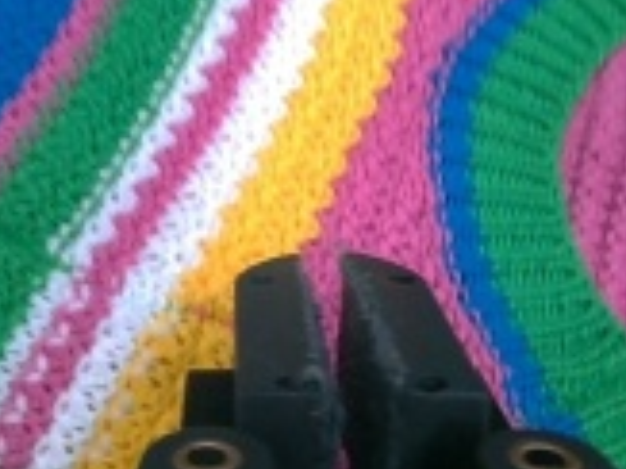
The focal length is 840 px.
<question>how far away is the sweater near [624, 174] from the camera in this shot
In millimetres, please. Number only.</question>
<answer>146</answer>
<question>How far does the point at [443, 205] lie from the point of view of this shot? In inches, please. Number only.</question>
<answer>5.4</answer>
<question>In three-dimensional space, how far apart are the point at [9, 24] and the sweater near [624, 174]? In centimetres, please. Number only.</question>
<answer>10.7</answer>
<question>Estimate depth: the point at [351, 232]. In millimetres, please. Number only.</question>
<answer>120</answer>
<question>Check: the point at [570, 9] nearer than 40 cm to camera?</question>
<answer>yes</answer>
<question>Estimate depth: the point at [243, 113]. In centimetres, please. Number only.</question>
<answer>13.8</answer>
